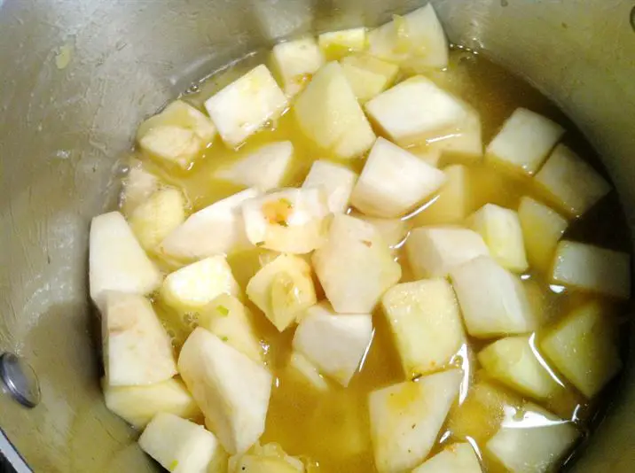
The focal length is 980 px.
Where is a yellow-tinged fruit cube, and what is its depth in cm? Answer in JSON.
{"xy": [584, 348], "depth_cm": 31.4}
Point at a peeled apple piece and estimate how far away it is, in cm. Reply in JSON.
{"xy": [394, 182], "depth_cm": 32.9}
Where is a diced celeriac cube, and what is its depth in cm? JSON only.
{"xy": [226, 389], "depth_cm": 29.8}
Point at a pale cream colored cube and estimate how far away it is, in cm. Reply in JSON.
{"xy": [424, 324], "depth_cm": 31.0}
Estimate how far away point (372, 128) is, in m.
0.347
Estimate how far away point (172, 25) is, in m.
0.356
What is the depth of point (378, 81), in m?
0.355
